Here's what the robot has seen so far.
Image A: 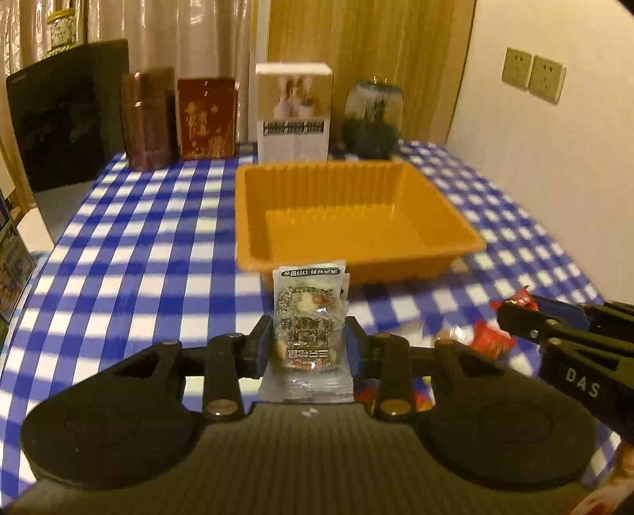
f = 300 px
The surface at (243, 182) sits 0.363 m from the camera.
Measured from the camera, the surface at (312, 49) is 0.523 m away.
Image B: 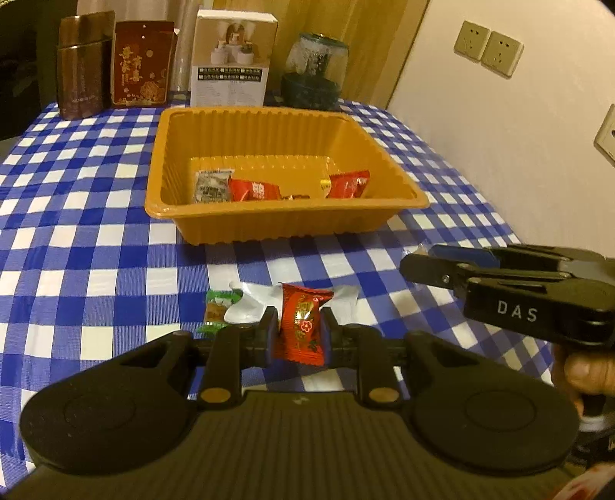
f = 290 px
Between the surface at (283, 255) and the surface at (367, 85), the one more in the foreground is the surface at (283, 255).
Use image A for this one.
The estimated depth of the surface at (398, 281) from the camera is 0.339 m.
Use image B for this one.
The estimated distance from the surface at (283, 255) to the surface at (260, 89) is 0.341 m.
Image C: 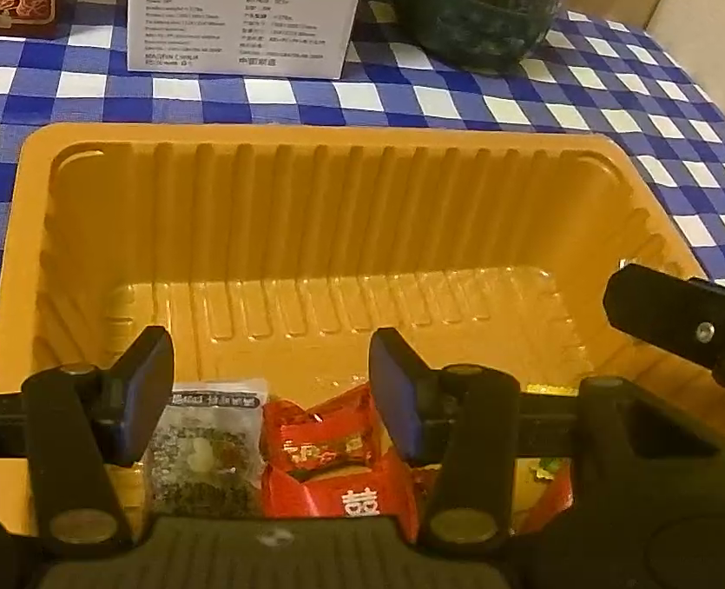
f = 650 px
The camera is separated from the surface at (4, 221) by 0.256 m.
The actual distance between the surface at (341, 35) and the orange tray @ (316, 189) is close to 0.151 m.
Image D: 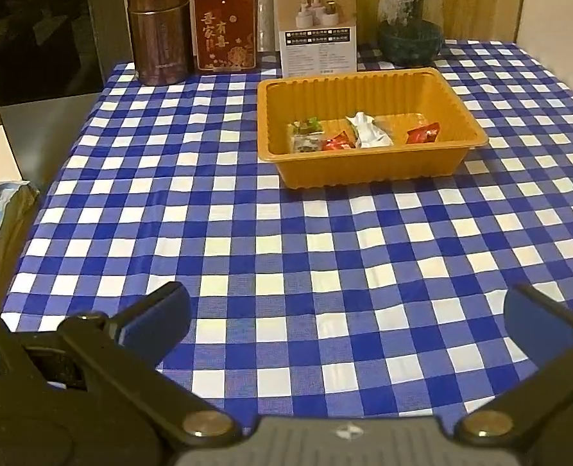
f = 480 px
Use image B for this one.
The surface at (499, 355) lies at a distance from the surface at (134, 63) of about 0.672 m.
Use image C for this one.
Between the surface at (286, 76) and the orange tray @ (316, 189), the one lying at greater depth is the surface at (286, 76).
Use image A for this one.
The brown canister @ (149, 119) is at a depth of 0.438 m.
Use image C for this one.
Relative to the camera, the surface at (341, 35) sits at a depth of 0.365 m.
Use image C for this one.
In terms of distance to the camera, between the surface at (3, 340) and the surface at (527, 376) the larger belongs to the surface at (527, 376).
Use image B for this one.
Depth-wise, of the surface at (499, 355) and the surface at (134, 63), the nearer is the surface at (499, 355).
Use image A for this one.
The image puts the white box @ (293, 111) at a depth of 0.482 m.
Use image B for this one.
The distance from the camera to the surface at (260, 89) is 0.455 m.
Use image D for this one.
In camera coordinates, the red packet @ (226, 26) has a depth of 0.771 m.
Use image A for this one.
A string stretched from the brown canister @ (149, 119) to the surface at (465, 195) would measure 0.624 m.
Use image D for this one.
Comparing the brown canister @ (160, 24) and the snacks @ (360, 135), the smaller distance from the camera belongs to the snacks.
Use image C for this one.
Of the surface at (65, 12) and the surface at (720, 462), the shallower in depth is the surface at (720, 462).
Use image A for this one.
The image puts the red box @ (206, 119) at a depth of 0.484 m.
